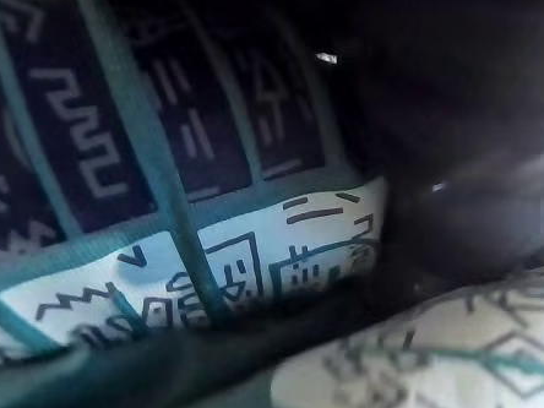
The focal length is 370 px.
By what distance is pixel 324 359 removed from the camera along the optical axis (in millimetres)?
67

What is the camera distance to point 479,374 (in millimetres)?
57

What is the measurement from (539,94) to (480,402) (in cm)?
5.8

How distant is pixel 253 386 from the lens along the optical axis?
67mm

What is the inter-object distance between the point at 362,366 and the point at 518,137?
0.193 ft

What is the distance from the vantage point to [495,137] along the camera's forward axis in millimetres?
78

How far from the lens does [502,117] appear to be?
76 mm

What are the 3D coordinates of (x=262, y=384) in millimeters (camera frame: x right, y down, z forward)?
(-2, 33, 66)

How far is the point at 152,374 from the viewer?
78mm

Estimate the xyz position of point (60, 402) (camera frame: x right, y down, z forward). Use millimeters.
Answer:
(-40, 38, 74)

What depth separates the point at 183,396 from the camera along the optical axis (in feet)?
0.245

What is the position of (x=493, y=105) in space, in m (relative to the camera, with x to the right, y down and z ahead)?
(0.048, -0.021, 0.076)

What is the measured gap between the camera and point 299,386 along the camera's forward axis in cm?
6.4

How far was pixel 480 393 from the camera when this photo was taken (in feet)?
0.182

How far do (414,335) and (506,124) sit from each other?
0.050m
